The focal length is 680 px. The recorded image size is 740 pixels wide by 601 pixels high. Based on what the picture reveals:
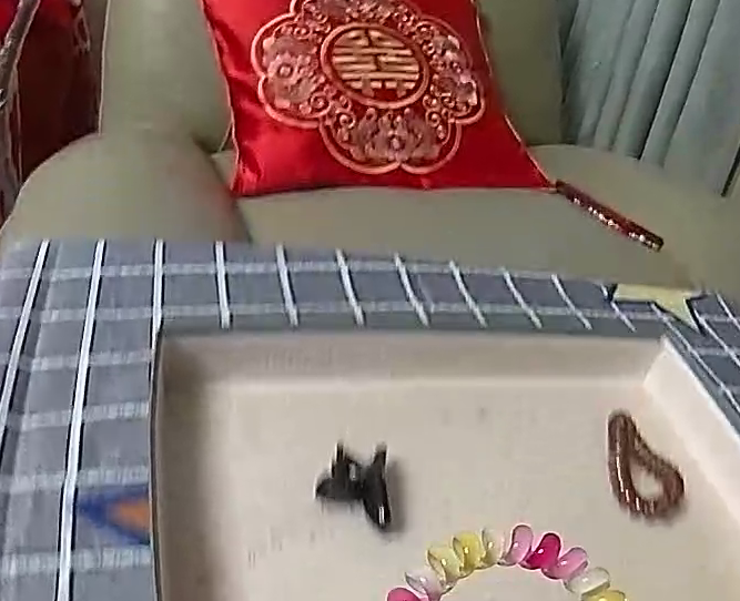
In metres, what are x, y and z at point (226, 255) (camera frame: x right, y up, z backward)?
(-0.092, 0.031, -0.440)

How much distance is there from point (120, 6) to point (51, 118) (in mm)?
294

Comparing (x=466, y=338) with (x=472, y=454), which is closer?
(x=472, y=454)

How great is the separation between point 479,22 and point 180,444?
0.939 meters

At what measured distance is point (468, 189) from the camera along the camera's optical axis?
85.8 centimetres

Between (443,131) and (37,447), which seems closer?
(37,447)

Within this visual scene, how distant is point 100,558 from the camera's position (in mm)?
239

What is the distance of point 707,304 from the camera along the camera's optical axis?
0.516 metres

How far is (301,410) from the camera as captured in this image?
0.322 meters

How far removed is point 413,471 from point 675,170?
0.981 m

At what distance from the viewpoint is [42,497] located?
0.258 meters

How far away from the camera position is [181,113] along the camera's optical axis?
37.96 inches

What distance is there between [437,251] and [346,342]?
0.383 m

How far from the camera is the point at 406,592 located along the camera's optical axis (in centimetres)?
12.6

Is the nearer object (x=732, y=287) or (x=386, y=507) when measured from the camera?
(x=386, y=507)

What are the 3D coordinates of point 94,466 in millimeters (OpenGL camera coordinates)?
(-122, -68, -278)

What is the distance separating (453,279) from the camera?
0.465 m

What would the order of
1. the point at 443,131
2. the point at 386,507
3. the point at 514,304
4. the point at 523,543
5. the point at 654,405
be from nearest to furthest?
the point at 523,543 < the point at 386,507 < the point at 654,405 < the point at 514,304 < the point at 443,131

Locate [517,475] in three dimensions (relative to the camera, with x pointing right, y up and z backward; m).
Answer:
(0.069, -0.080, -0.307)

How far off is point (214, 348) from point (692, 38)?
3.360ft

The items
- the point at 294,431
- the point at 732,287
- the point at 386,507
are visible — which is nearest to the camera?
the point at 386,507

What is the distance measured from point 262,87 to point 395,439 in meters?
0.638

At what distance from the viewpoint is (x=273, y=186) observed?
2.620 feet
